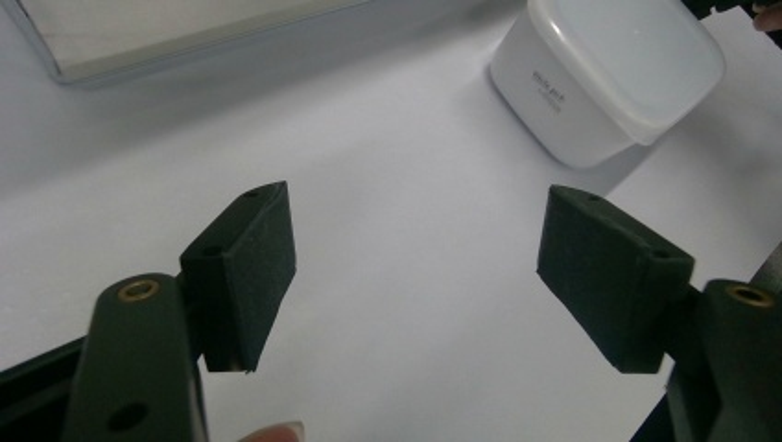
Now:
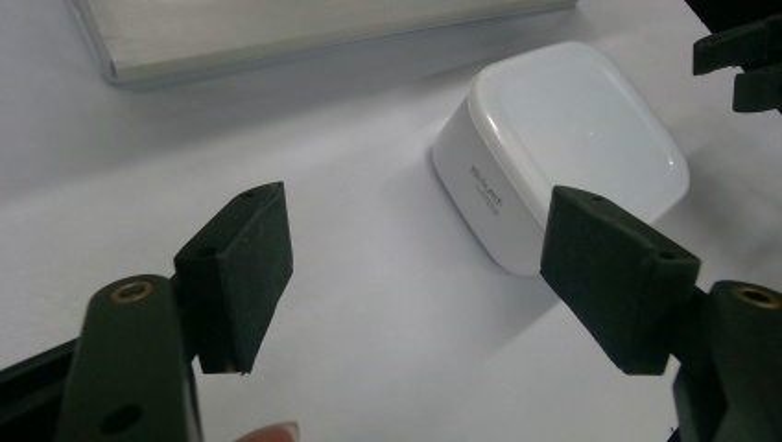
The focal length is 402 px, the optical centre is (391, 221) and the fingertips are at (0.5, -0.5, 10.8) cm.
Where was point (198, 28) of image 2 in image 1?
[145, 17]
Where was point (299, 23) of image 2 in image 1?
[255, 1]
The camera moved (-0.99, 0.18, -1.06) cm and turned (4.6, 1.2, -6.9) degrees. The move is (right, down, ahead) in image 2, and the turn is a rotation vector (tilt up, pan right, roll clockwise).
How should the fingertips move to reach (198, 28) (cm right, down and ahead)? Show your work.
Match in image 1: (145, 17)
Lens distortion: small
Corrected for the turn = (145, 17) rotated by (-4.6, -1.2, 6.9) degrees = (167, 27)
Disparity in x = 167 − 198 = -31 px
Pixels from centre = 167 − 391 = -224 px
Depth = (focal length × move right − pixels from centre × move ahead) / disparity = (402 × (-0.99) − (-224) × (-1.06)) / (-31) = (-397.98 − 237.44) / (-31) = -635.42 / (-31) = 20.5 cm
Right of the camera ≈ -10.0 cm
Down from the camera ≈ -10.0 cm
Offset = (right, down, depth) − fingertips = (-10.0, -10.0, 20.5) − (0.5, -0.5, 10.8) = (-10.5, -9.5, 9.7) cm
Would the fingertips close on that exact spot? no
